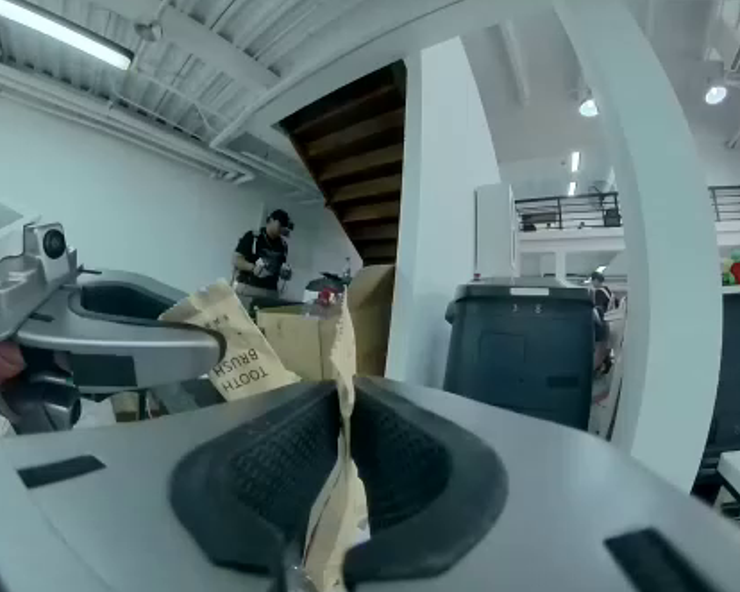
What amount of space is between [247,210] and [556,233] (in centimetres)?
617.2

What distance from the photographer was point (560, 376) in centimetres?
83.5

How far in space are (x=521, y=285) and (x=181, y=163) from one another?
12.073 ft

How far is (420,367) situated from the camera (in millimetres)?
1210

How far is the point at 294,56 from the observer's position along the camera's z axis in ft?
4.64

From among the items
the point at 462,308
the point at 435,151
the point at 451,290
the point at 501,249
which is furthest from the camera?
the point at 501,249

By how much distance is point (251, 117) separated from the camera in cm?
187.3

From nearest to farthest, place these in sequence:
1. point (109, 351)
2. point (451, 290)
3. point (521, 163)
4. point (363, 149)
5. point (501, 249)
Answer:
point (109, 351) → point (451, 290) → point (501, 249) → point (363, 149) → point (521, 163)

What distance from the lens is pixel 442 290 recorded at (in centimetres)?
137.6

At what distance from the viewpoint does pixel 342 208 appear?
2803mm

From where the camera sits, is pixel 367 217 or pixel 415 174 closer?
pixel 415 174

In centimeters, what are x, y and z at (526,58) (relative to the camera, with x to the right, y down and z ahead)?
(237.7, -329.0, 266.3)

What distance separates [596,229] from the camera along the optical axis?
4.73 metres

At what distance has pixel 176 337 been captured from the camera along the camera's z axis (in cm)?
11.6

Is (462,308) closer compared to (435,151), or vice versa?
(462,308)

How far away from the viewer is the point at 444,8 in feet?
2.78

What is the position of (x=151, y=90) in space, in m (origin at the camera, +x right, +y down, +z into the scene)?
(-2.133, -1.896, 1.630)

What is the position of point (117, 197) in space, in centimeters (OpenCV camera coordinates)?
(-279.2, -95.8, 211.2)

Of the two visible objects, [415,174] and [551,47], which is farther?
[551,47]

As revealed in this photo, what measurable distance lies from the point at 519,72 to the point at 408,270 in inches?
168.86

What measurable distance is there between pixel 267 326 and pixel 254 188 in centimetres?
300.5

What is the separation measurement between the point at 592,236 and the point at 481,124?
14.359 feet

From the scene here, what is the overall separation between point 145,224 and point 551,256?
7142 mm
